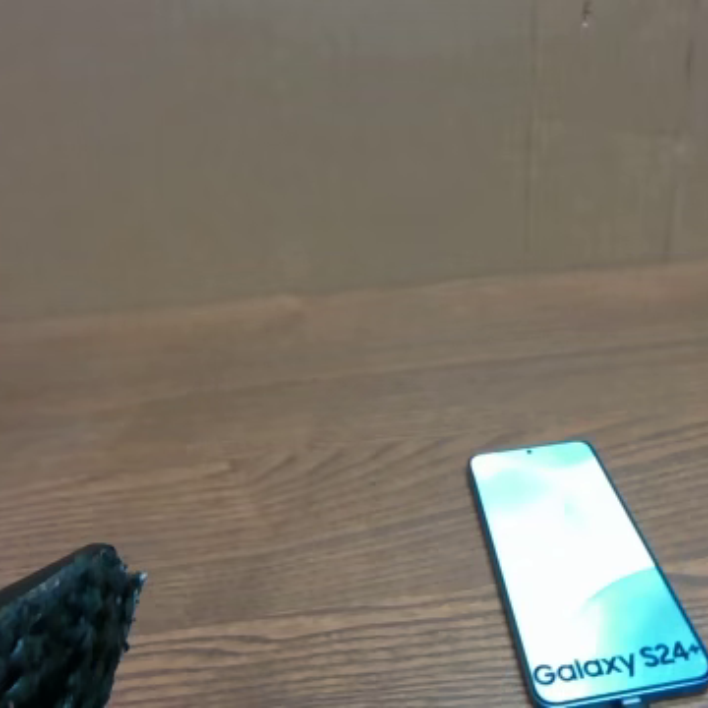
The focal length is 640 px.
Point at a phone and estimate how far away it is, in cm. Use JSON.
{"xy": [610, 649], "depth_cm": 26.1}
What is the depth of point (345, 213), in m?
0.592
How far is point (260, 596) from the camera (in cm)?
30.4
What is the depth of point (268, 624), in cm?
29.0
